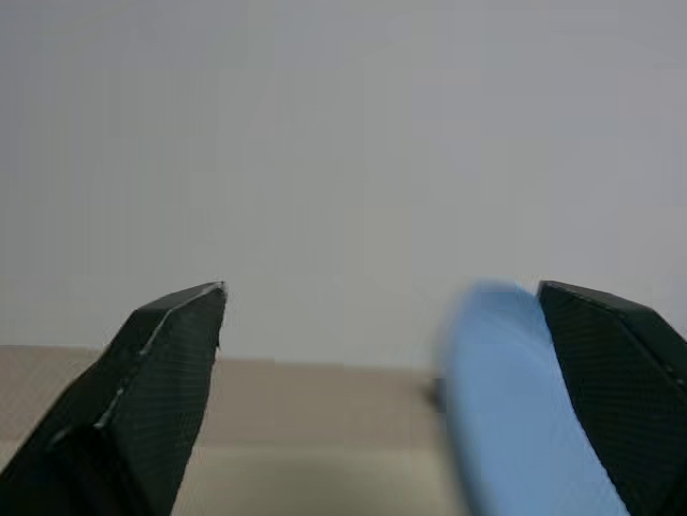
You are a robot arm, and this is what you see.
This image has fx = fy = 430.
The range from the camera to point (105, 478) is 58 mm.
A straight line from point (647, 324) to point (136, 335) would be 85 mm long.
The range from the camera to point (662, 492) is 61 mm.
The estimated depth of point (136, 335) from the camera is 67 mm.
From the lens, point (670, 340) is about 67 mm away.
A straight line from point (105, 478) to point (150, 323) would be 23 mm long.
